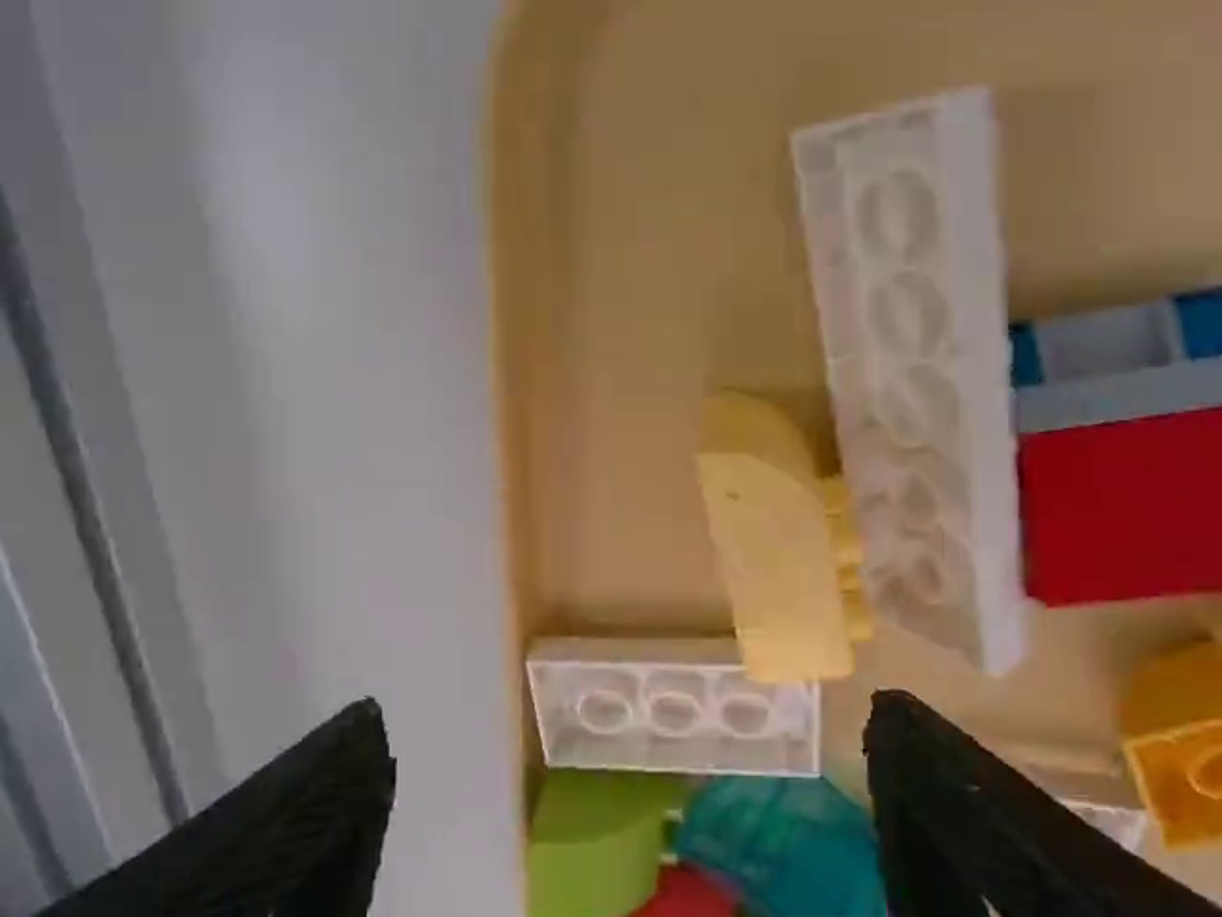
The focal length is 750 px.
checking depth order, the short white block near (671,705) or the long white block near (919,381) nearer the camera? the long white block
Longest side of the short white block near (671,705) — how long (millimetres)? 66 mm
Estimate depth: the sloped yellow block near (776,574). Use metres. 0.133 m
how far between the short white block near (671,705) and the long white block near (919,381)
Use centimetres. 9.1 cm
